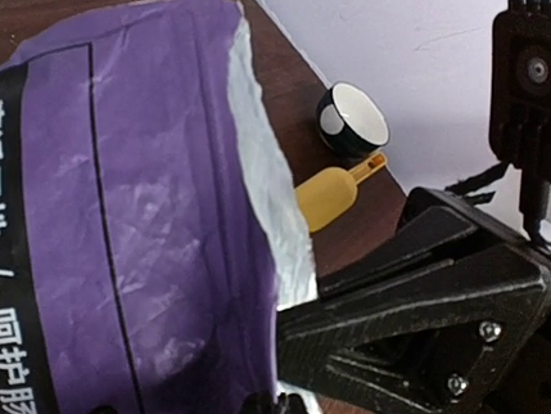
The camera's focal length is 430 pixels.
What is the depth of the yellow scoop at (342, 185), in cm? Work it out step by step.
True size ≈ 5.1 cm
Opposite edges: (330, 168), (353, 202)
Apparent size = √((353 - 330)² + (202 - 168)²) = 41 px
Distance from the camera = focal length × true size / apparent size = 430 × 5.1 / 41 = 53.5 cm
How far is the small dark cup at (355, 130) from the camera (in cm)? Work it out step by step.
True size ≈ 10.4 cm
Opposite edges: (327, 92), (372, 152)
Apparent size = √((372 - 327)² + (152 - 92)²) = 75 px
Distance from the camera = focal length × true size / apparent size = 430 × 10.4 / 75 = 59.6 cm
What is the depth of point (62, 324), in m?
0.08
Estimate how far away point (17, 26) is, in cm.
39.5
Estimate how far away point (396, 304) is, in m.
0.10
